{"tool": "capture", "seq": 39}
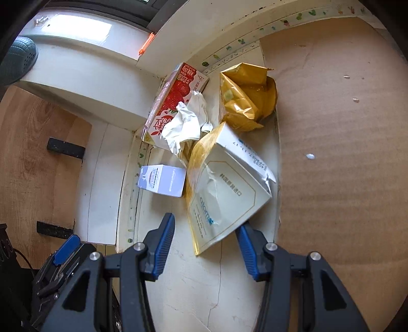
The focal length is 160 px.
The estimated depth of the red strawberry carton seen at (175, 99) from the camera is 8.1 inches.
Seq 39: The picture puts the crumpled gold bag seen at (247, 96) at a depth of 4.0 inches.
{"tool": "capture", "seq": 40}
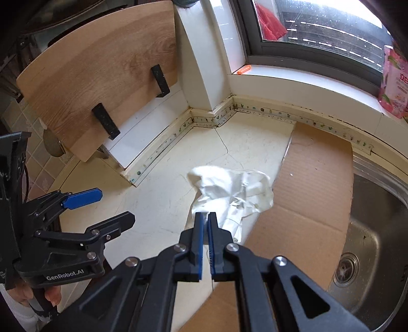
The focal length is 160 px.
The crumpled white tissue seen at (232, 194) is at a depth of 5.9 inches.
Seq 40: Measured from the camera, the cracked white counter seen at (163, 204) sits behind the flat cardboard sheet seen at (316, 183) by 3.1 inches.
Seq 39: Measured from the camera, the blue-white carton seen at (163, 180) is 6.9 inches away.
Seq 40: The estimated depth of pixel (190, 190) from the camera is 12.4 inches.
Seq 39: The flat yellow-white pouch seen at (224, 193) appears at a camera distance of 3.9 inches.
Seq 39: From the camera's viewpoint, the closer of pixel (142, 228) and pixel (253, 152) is pixel (253, 152).
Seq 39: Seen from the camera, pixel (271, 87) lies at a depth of 4.0 inches.
